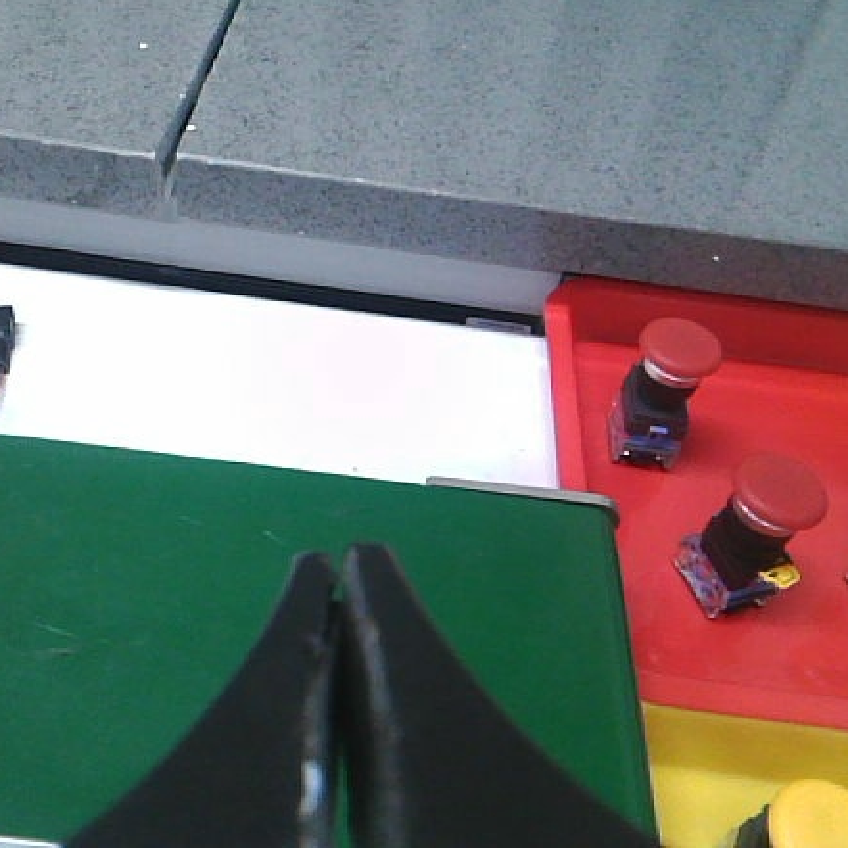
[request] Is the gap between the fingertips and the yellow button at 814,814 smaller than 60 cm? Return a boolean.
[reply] true
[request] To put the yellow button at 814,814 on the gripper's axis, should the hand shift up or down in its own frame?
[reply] down
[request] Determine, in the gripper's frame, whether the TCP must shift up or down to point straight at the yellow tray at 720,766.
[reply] down
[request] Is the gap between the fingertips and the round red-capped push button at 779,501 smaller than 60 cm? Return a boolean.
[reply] true
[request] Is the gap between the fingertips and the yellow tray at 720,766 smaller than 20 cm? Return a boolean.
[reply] false
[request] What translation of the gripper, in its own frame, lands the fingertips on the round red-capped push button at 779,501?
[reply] 17.3 cm to the right, 11.4 cm down and 24.2 cm forward
